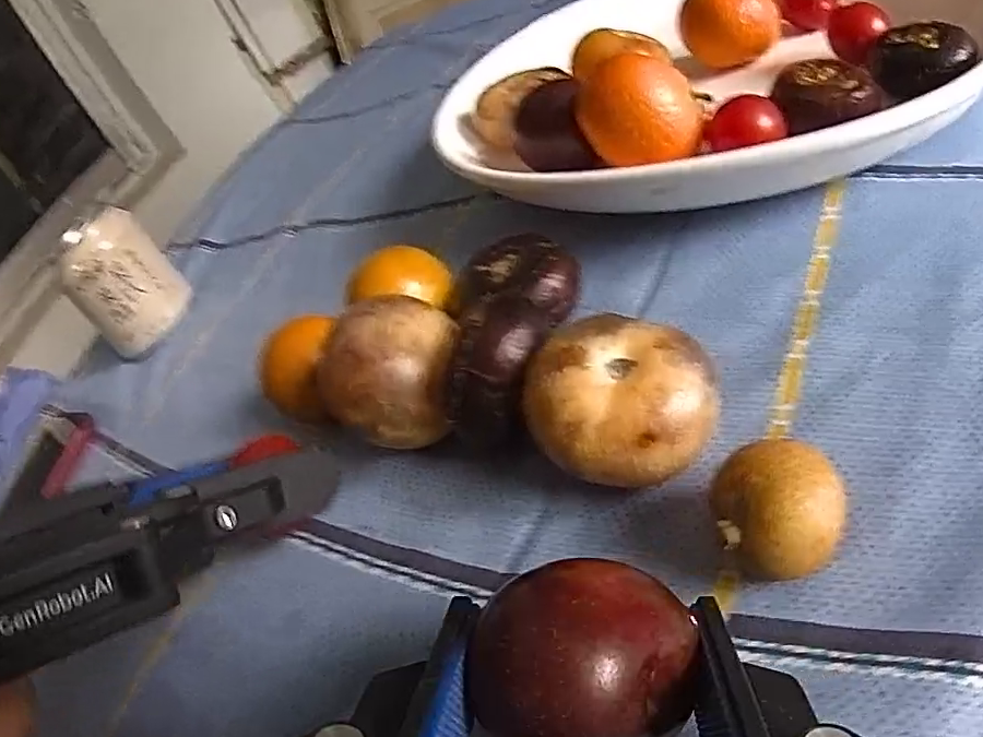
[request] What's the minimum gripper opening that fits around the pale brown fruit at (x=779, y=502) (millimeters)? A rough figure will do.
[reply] 26 millimetres
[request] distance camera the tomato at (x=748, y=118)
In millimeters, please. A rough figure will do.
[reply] 191 millimetres
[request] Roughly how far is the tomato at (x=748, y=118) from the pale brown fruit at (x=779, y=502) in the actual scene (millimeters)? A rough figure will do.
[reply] 135 millimetres
